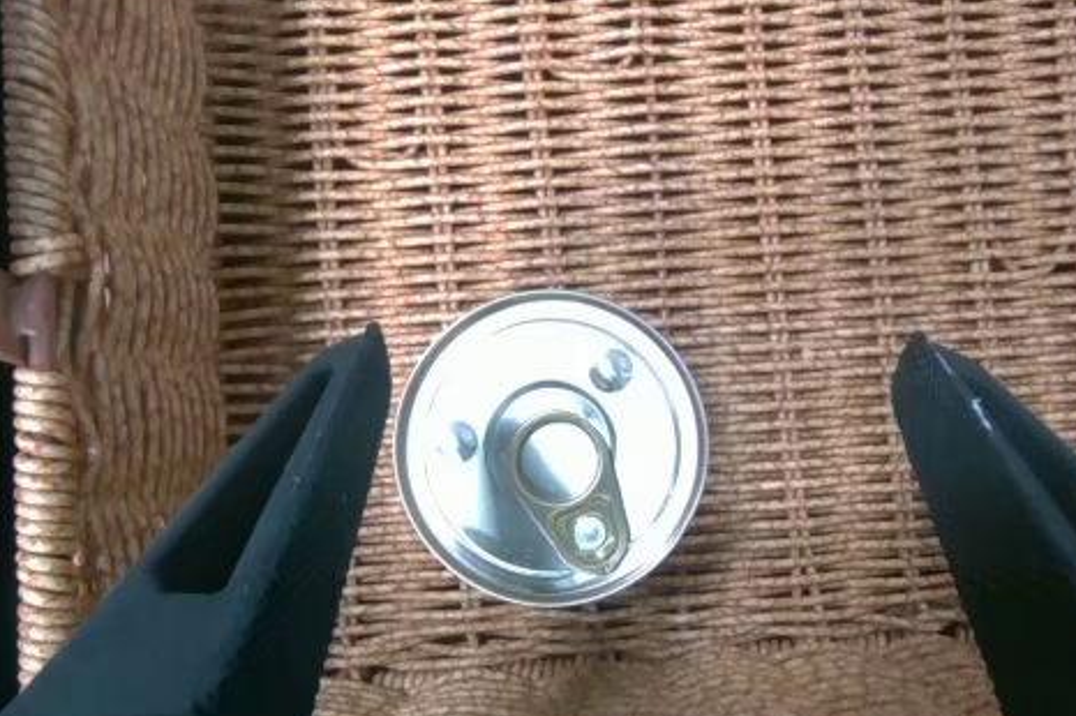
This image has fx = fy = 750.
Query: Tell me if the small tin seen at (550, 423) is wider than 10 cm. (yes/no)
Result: No
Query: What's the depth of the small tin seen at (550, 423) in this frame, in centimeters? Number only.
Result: 15.4
